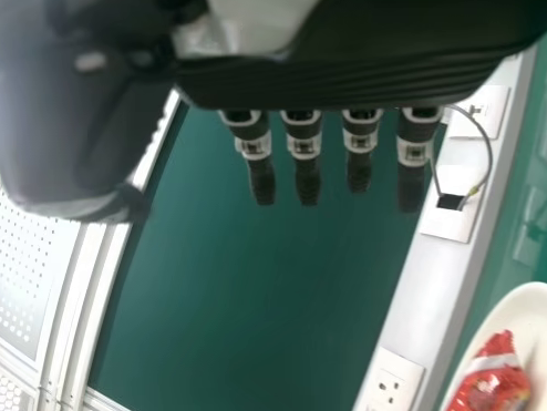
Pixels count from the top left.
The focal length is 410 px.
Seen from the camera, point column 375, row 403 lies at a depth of 55 cm.
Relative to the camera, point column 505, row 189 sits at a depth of 52 cm.
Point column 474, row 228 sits 52 cm from the camera.
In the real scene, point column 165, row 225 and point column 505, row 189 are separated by 58 cm, point to point.
